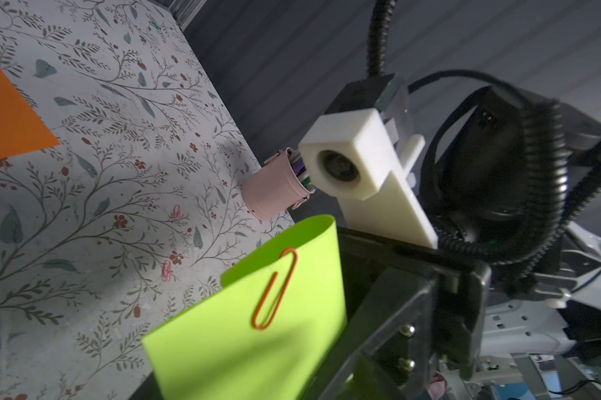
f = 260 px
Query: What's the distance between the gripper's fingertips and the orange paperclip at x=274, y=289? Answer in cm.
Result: 3.1
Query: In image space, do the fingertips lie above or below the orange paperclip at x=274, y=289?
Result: below
